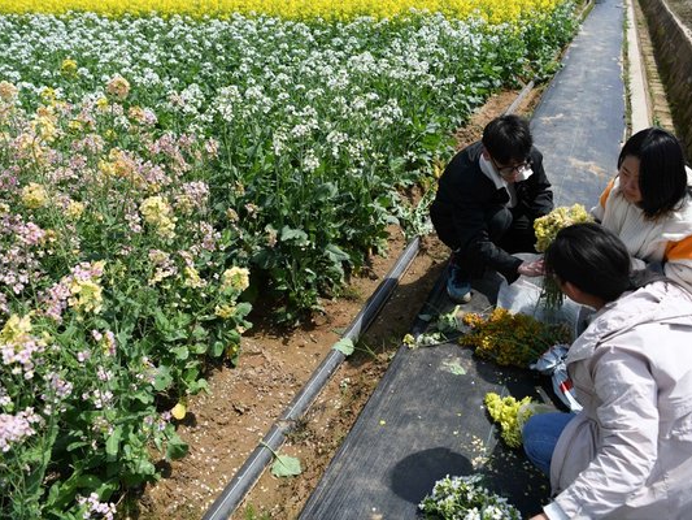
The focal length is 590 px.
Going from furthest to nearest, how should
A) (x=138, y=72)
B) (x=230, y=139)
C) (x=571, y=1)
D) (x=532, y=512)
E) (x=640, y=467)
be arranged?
(x=571, y=1), (x=138, y=72), (x=230, y=139), (x=532, y=512), (x=640, y=467)

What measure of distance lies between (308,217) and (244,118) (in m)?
0.98

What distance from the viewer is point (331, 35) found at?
29.5 feet

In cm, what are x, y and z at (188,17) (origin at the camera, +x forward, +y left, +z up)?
(1000, 267, 412)

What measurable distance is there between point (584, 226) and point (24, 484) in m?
2.37

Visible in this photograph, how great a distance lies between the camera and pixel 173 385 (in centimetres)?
343

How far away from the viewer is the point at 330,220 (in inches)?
166

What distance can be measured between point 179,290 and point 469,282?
208 cm

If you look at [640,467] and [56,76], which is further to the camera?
[56,76]

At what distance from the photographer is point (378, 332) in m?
4.36

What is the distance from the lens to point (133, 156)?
3.74 meters

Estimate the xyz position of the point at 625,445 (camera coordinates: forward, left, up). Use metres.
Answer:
(2.05, -0.97, -0.64)

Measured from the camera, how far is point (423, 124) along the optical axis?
232 inches

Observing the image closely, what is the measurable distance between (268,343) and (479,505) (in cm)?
193

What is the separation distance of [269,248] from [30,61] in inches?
168

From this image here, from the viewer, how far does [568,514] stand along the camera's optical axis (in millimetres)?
2084

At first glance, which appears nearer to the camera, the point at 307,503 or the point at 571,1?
the point at 307,503

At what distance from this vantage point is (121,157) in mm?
3128

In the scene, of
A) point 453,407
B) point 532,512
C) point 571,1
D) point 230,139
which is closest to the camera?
point 532,512

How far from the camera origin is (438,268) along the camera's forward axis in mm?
4998

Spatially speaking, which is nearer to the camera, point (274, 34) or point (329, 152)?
point (329, 152)

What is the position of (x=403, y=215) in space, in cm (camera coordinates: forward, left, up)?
(537, -52, 41)

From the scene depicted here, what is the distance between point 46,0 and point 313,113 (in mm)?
10367
